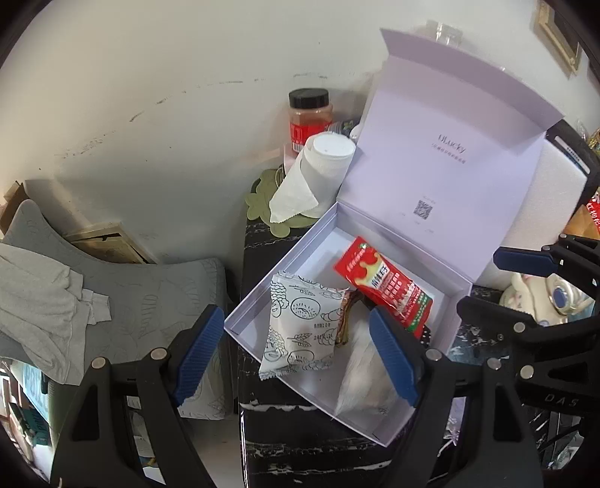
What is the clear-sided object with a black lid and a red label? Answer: It is a jar.
Need depth of the grey cushion @ (150, 293) from the camera. A rough figure will do. Answer: 73 centimeters.
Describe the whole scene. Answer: An open pale purple box holding a few packets sits on a dark marble-patterned surface, with a paper roll and a jar behind it. To the left is a grey padded seat with a light garment lying on it, against a scuffed pale wall. Black gripper parts with blue pads reach in from the bottom and right.
Is it the case that the lilac box @ (285, 259) is closer to the camera than the green mat @ (263, 203)? Answer: Yes.
Estimate the camera's range to the black-capped jar @ (309, 116). A rough figure will do. Answer: 33 centimeters.
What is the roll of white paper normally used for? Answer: It is normally used for wiping or cleaning things up.
